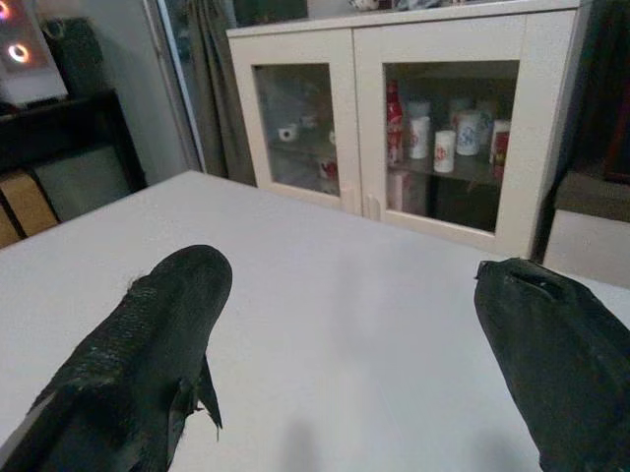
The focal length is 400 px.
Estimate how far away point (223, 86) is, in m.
1.251
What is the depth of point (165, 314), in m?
0.070
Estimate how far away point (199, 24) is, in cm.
121.0
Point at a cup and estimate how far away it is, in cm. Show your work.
Location: (445, 138)
Opposite edges: (443, 172), (445, 130)
Apparent size = sqrt((445 - 443)^2 + (172 - 130)^2) = 42 px
True size: about 8.4 cm
Distance from the camera = focal length * true size / apparent size = 400 * 8.4 / 42 = 80.0 cm
